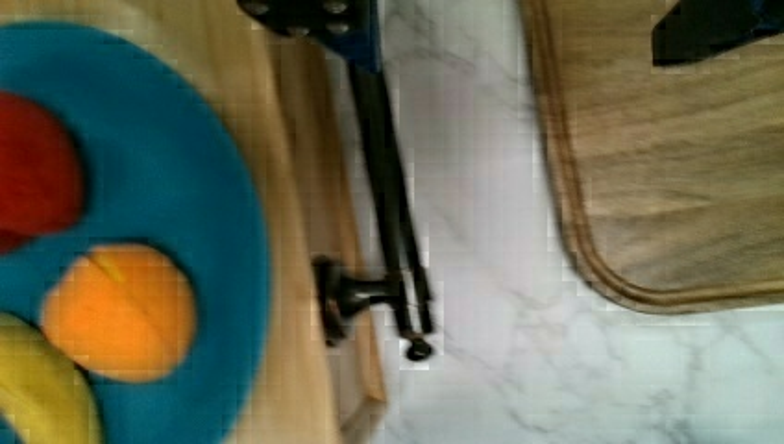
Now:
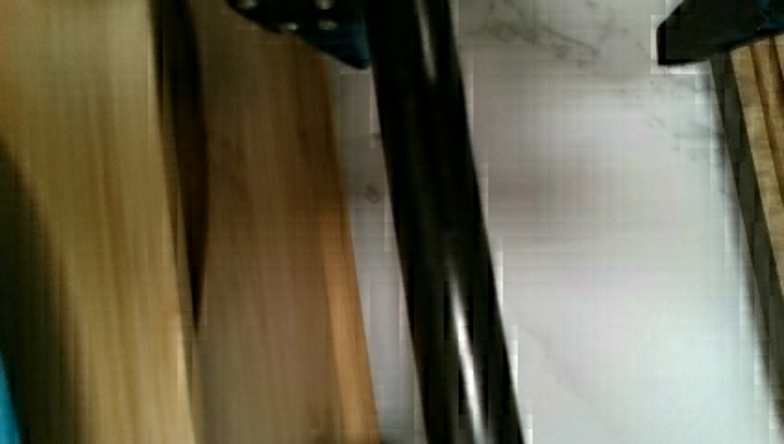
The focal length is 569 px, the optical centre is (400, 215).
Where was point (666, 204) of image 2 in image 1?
[508, 146]
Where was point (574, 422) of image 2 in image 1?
[462, 260]
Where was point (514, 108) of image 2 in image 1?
[430, 96]
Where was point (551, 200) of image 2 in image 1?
[450, 146]
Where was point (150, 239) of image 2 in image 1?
[276, 154]
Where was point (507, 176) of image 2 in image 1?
[427, 134]
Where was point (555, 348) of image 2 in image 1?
[453, 224]
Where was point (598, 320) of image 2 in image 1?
[474, 208]
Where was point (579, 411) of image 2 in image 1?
[465, 255]
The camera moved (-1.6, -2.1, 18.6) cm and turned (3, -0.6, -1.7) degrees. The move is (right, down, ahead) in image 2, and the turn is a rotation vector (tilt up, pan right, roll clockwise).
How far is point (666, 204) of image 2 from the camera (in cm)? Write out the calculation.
Same point in image 1: (508, 146)
Lens distortion: small
Without the rotation = (508, 146) rotated by (-3, 0.6, 1.7) degrees = (515, 179)
Shift in x = 515 - 666 = -151 px
Pixels from centre = 515 - 400 = 115 px
Depth = (focal length × move right - pixels from centre × move ahead) / shift = (569 × (-1.6) - 115 × 18.6) / (-151) = (-910.4 - 2139) / (-151) = -3049.4 / (-151) = 20.2 cm
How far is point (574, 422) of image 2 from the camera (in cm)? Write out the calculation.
Same point in image 1: (462, 260)
Lens distortion: small
Without the rotation = (462, 260) rotated by (-3, 0.6, 1.7) degrees = (467, 292)
Shift in y = 292 - 422 = -130 px
Pixels from centre = 292 - 215 = 77 px
Depth = (focal length × move down - pixels from centre × move ahead) / shift = (569 × (-2.1) - 77 × 18.6) / (-130) = (-1194.9 - 1432.2) / (-130) = -2627.1 / (-130) = 20.2 cm
